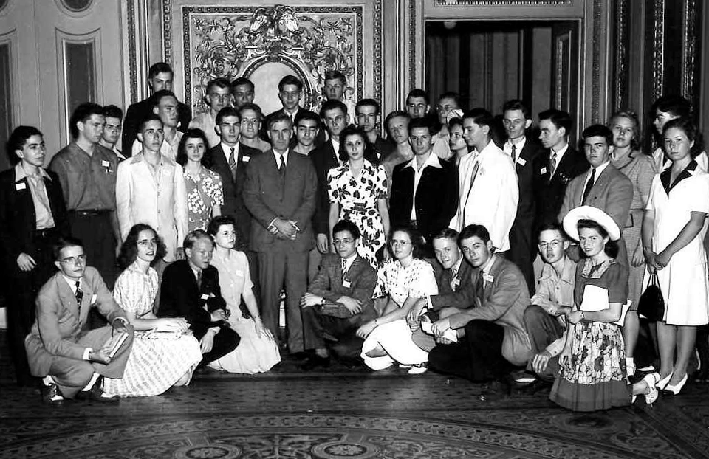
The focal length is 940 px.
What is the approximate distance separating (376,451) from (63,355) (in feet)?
5.79

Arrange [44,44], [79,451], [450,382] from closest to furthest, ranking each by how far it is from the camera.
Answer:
[79,451], [450,382], [44,44]

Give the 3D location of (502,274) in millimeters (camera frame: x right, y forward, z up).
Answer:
(807, 5109, -247)

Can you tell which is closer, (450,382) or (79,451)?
(79,451)

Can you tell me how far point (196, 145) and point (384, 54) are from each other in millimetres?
2446

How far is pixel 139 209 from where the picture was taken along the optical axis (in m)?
5.62

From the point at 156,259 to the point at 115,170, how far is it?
27.9 inches

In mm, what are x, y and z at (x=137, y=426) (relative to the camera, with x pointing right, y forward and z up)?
(-1003, 4340, -911)

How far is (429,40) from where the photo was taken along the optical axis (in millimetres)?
12023

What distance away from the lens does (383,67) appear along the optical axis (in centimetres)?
769

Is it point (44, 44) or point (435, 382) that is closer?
point (435, 382)

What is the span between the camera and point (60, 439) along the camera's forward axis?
13.6 feet

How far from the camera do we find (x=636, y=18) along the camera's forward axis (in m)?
7.05

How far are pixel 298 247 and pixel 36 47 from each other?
10.1 feet

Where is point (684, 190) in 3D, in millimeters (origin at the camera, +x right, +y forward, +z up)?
(1687, 4797, 198)

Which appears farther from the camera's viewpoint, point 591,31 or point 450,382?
point 591,31

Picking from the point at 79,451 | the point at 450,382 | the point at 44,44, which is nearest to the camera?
the point at 79,451

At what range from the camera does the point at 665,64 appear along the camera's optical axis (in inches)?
255

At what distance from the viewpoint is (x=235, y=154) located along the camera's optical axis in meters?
6.02

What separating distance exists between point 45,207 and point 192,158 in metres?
0.97

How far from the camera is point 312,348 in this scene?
5617 mm

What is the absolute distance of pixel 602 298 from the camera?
453 cm

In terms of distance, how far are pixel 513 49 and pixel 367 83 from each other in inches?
170
